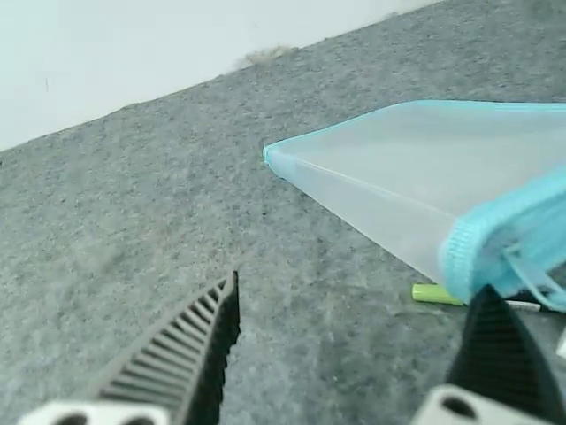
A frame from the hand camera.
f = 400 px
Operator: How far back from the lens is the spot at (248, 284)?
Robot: Close to 9.5 inches.
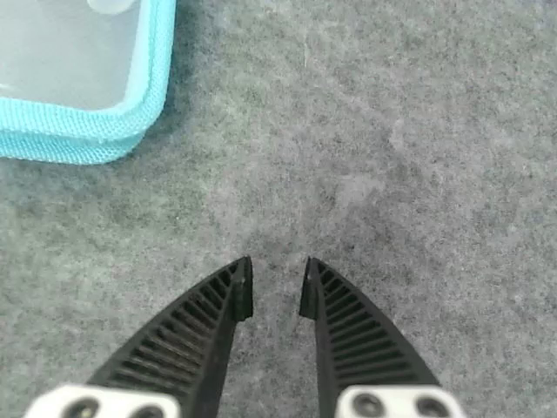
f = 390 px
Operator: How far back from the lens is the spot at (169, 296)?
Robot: Close to 5.8 inches.
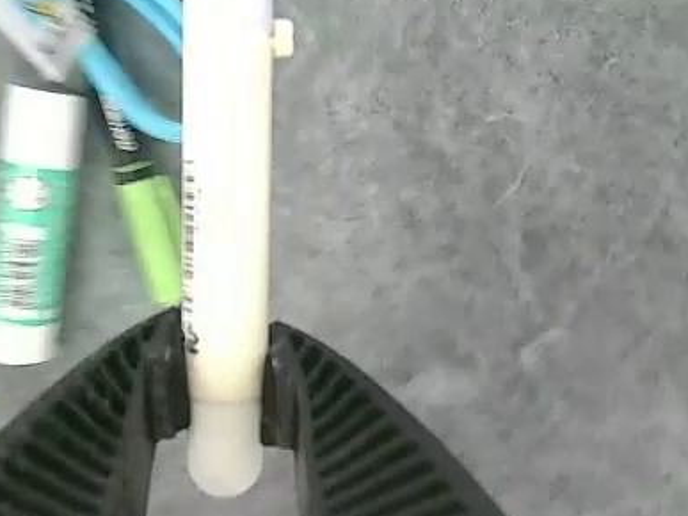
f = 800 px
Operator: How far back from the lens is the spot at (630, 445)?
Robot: Close to 12.4 inches.
